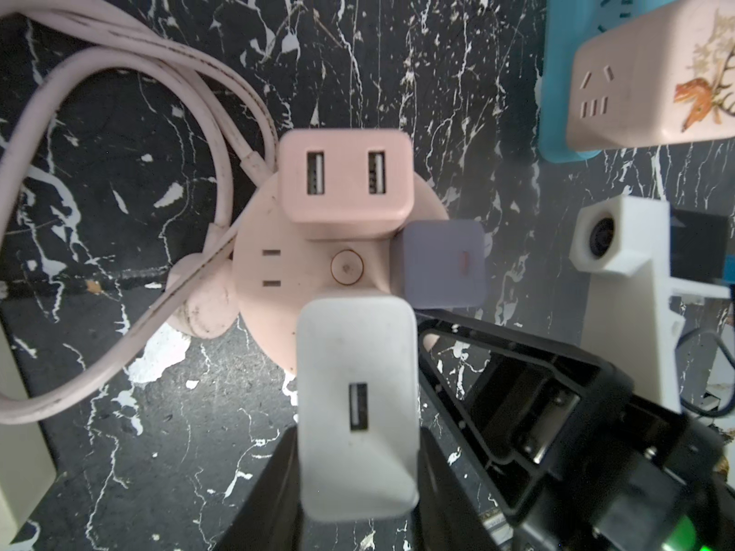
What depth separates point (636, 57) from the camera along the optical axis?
142mm

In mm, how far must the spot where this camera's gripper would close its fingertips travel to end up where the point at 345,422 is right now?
22

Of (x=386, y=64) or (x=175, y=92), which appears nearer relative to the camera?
(x=175, y=92)

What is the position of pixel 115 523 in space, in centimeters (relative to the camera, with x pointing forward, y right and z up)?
(17.1, -14.1, -13.0)

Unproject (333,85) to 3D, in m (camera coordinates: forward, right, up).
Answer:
(0.159, -0.018, 0.093)

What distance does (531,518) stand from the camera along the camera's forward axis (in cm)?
10.8

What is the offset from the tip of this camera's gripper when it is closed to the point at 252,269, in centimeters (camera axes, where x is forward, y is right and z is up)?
(3.2, -4.6, 5.1)

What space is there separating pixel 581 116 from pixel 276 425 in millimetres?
249

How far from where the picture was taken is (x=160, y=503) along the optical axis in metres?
0.18

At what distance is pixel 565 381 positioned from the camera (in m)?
0.11

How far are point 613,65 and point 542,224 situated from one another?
0.11 metres

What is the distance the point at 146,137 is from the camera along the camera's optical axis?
0.14m

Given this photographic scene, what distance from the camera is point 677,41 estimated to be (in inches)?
5.10

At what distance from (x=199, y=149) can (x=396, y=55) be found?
11.5 cm

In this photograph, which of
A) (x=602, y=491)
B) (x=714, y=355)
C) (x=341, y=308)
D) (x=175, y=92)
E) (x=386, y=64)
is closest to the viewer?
(x=341, y=308)

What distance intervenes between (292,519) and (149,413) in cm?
12.9

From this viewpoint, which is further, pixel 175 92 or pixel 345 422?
pixel 175 92

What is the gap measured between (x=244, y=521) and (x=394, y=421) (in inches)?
1.52

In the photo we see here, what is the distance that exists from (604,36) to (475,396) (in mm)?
179

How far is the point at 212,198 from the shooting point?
0.15m

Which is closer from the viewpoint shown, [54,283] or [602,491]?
[602,491]

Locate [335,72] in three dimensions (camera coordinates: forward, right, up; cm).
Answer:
(15.8, -1.7, 9.9)

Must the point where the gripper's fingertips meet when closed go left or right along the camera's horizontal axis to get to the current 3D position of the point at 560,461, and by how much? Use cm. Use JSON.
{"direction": "right", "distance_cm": 6.8}

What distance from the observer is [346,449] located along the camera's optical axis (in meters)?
0.08

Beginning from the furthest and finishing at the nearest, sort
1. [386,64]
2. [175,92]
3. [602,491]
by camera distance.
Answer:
[386,64], [175,92], [602,491]

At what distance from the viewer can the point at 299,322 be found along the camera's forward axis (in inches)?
3.10

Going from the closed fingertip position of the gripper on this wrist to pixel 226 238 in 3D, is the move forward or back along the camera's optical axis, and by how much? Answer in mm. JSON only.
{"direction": "forward", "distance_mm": 50}
